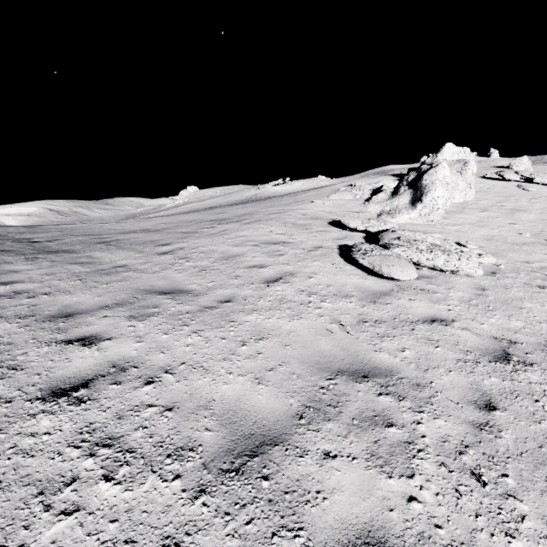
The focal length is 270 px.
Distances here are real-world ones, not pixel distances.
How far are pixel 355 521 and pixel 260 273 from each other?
5132 mm

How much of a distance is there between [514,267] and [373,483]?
27.5 feet

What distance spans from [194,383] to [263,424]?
100cm

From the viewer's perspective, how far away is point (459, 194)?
47.3 ft

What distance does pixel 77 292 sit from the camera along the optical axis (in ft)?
18.9

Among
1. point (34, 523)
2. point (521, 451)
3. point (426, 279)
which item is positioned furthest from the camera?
point (426, 279)

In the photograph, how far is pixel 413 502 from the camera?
220cm

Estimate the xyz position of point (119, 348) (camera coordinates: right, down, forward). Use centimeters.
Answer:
(-218, 105, 386)

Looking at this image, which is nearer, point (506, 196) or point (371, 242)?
point (371, 242)

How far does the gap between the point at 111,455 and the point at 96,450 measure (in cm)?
16

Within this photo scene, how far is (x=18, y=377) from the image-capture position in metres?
3.28

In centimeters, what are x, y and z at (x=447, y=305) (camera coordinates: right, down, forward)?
(354, 65, 557)

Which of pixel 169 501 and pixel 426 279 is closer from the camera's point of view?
pixel 169 501

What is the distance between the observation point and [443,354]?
4074 millimetres

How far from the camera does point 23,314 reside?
15.7 feet

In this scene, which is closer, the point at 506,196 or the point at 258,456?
the point at 258,456

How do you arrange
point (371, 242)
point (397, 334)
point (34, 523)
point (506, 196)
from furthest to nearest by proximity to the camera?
point (506, 196) > point (371, 242) > point (397, 334) > point (34, 523)

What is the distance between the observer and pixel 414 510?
84.6 inches

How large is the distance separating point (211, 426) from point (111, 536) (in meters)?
1.02

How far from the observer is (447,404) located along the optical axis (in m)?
3.16

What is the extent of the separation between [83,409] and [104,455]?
674 millimetres

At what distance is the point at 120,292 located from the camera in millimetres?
5777

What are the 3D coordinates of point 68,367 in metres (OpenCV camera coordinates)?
(-2.59, 1.19, 3.46)
